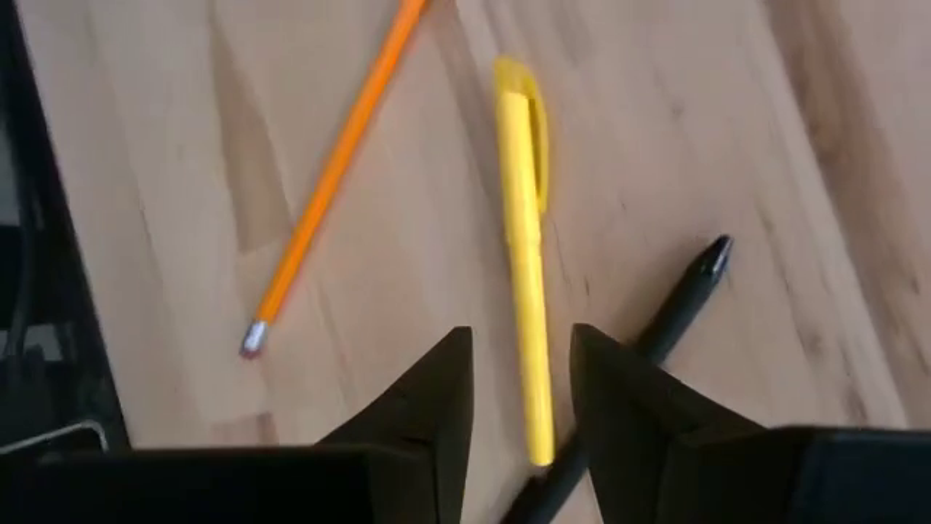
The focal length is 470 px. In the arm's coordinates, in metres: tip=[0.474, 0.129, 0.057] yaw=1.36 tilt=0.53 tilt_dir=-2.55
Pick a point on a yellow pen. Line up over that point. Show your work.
Yellow pen: at (524, 319)
Going straight down, the gripper lands at: (568, 318)
Offset right in the image ≈ -0.012 m
Offset up in the image ≈ 0.000 m
Image right, in the arm's axes = (cos(yaw), sin(yaw)) = (cos(1.36), sin(1.36)) = (0.209, 0.978)
Image up, in the arm's axes = (-sin(yaw), cos(yaw)) = (-0.978, 0.209)
Move = offset right × image right + offset up × image up = -0.012 × (0.209, 0.978) + 0.000 × (-0.978, 0.209) = (-0.003, -0.012) m
Target = tip + move = (0.474, 0.129) + (-0.003, -0.012) = (0.471, 0.117) m
Length of the move = √((-0.003)² + (-0.012)²) = 0.012 m
Lined up to begin with (within 0.02 m)? 0.012 < 0.02, so yes
